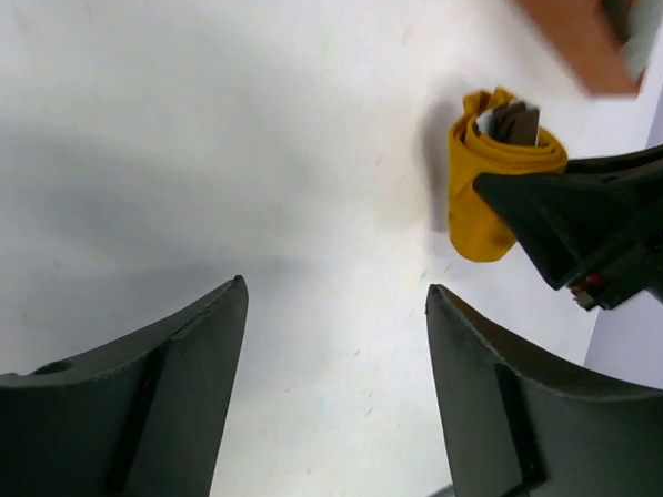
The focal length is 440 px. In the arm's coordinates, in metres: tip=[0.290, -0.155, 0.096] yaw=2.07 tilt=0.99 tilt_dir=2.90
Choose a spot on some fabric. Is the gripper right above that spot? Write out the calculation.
Fabric: at (482, 237)
Going straight down, the gripper lands at: (219, 250)
Error right in the picture ≈ 0.161 m
Error up in the picture ≈ -0.010 m, after correcting for the viewing angle (in raw pixels, the point is above the landing spot)
Picture right, in the arm's axes = (cos(yaw), sin(yaw)) = (cos(2.07), sin(2.07)) = (-0.479, 0.878)
Picture up, in the arm's axes = (-sin(yaw), cos(yaw)) = (-0.878, -0.479)
Move = error right × picture right + error up × picture up = 0.161 × (-0.479, 0.878) + (-0.010) × (-0.878, -0.479) = (-0.068, 0.146) m
Target = tip + move = (0.290, -0.155) + (-0.068, 0.146) = (0.222, -0.009) m
Distance to move = √((-0.068)² + 0.146²) = 0.161 m
Lined up (within 0.02 m)? 0.161 ≥ 0.02, so no
